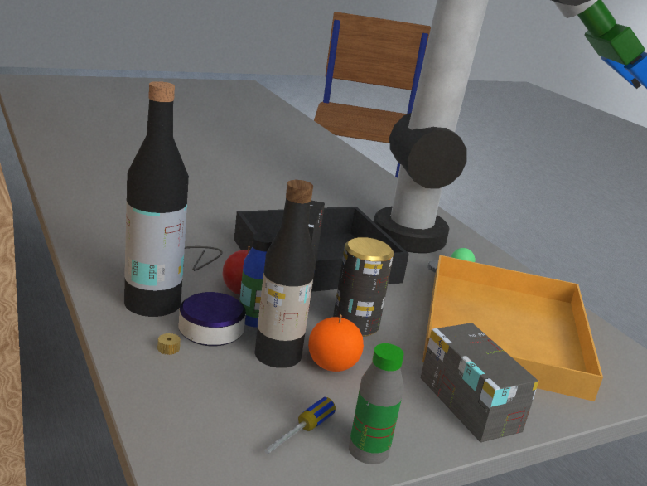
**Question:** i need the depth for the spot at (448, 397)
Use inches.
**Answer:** 33.9

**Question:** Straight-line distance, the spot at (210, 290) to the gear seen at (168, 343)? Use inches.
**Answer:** 6.7

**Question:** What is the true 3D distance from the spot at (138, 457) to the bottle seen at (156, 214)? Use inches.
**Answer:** 12.0

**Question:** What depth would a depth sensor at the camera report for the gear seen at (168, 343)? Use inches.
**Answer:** 34.7

